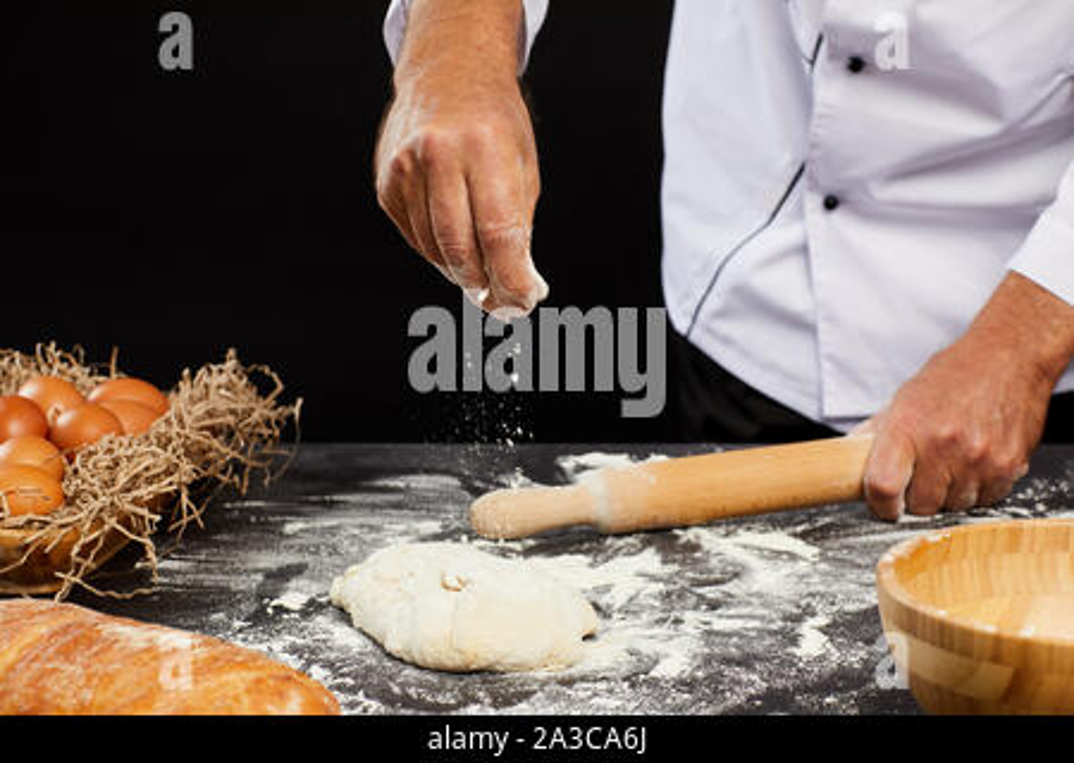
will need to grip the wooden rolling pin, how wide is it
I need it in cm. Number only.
5

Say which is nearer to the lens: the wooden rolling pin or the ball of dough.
ball of dough

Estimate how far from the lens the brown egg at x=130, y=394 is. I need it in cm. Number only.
160

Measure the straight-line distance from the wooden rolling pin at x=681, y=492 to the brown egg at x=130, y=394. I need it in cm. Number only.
42

